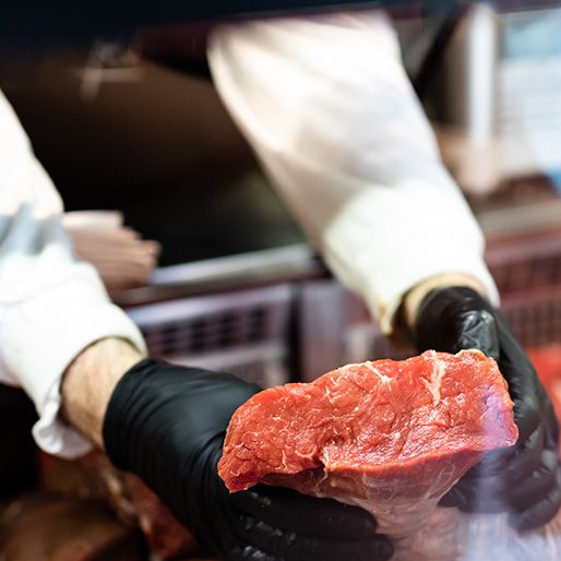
Depth of the white sleeve cuff at (403, 243) from the viewer, in millimeters? A rough figure will do. Answer in JSON.
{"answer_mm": 1107}
Find the depth of the white butcher coat sleeve at (350, 150). Report lengths in millimeters. A rough figure will do. Answer in JSON.
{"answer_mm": 1160}
Which one is closer up, the surface at (382, 134) or the black glove cuff at (130, 412)? Answer in JSON.
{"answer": "black glove cuff at (130, 412)"}
Check whether the distance from the camera to the black nitrile glove at (195, 493) exceeds 2300 mm. Answer in JSON.
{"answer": false}
Camera-wise, the surface at (402, 395) or the surface at (82, 528), which is closer? Answer in JSON.
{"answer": "surface at (402, 395)"}
how far away is the surface at (442, 553) from the camera in this shot
Report lengths in millimeters. A rough figure will do. Answer in JSON.
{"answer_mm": 934}
